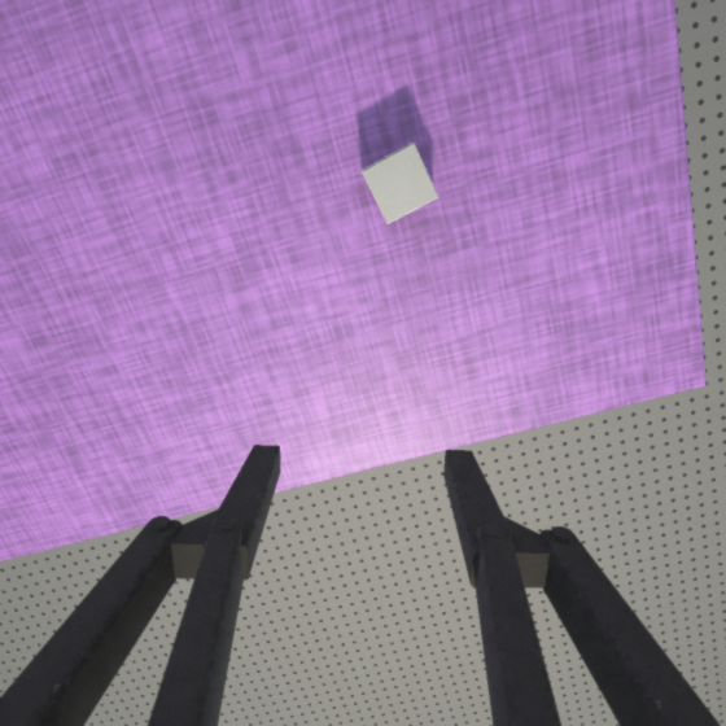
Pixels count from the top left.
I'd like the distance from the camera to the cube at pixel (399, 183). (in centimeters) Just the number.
32.0
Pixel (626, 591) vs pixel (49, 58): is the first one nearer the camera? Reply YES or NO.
NO
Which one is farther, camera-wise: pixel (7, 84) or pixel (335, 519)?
pixel (335, 519)
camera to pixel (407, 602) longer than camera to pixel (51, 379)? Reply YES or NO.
YES
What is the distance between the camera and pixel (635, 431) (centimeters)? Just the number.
127.5
